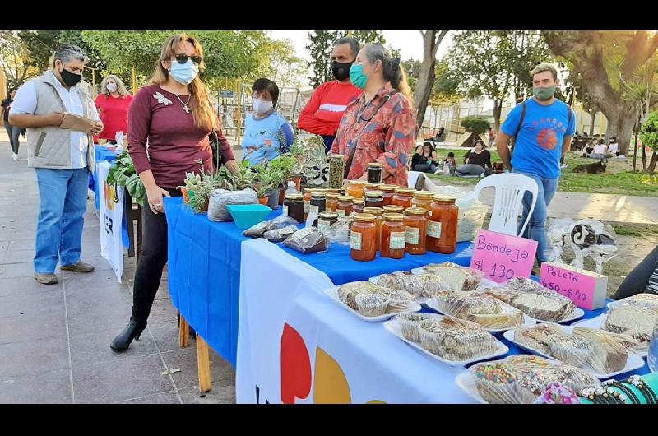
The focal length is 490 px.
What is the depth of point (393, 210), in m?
1.953
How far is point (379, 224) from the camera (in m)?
1.979
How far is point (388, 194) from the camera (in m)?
2.287
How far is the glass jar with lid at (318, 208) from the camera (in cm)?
231.4
